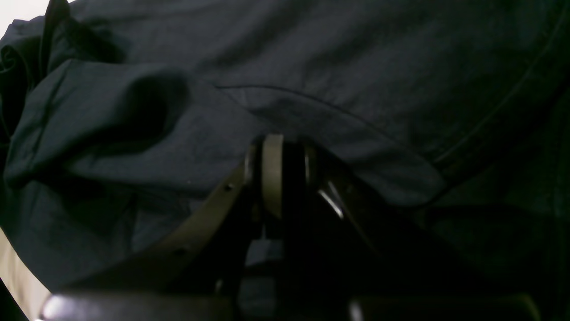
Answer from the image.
more distant: the point at x=95, y=46 or the point at x=410, y=81 ... The point at x=95, y=46
more distant: the T-shirt at x=312, y=67 or the point at x=150, y=196 ... The point at x=150, y=196
more distant: the point at x=152, y=194 or the point at x=376, y=66 ... The point at x=152, y=194
